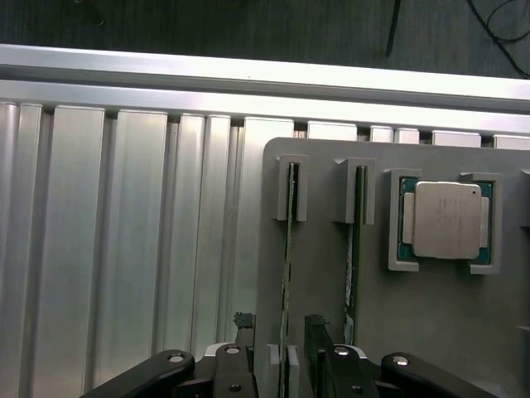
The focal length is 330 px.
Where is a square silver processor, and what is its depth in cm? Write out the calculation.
Position in the image: (448, 213)
Edge pixels: (445, 258), (449, 182)
Apparent span = sqrt((449 - 445)^2 + (258 - 182)^2) = 76 px
Actual span ≈ 4.2 cm
Depth = focal length * actual span / apparent span = 330 * 4.2 / 76 = 18.2 cm
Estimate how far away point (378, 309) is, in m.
0.19
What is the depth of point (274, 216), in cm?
19.1
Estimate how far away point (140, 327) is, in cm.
19.6
